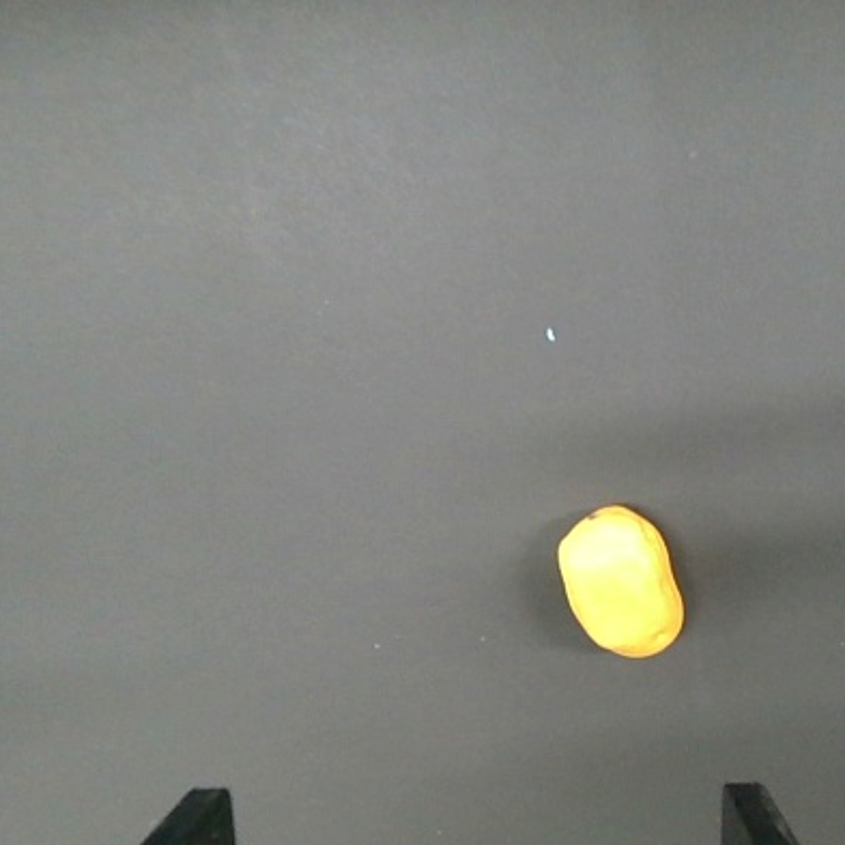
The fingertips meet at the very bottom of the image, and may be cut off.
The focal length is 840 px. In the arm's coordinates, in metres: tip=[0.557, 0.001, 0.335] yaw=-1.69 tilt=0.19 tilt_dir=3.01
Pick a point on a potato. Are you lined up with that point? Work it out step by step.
Potato: pixel (620, 581)
Spot straight below the gripper: (515, 471)
Error right in the image ≈ 0.058 m
Error up in the image ≈ -0.055 m
Image right, in the arm's axes = (cos(yaw), sin(yaw)) = (cos(-1.69), sin(-1.69)) = (-0.119, -0.993)
Image up, in the arm's axes = (-sin(yaw), cos(yaw)) = (0.993, -0.119)
Move = error right × image right + error up × image up = 0.058 × (-0.119, -0.993) + (-0.055) × (0.993, -0.119) = (-0.062, -0.051) m
Goal = tip + move = (0.557, 0.001) + (-0.062, -0.051) = (0.495, -0.050) m
Distance to move = √((-0.062)² + (-0.051)²) = 0.080 m
Lined up (within 0.02 m)? 0.080 ≥ 0.02, so no
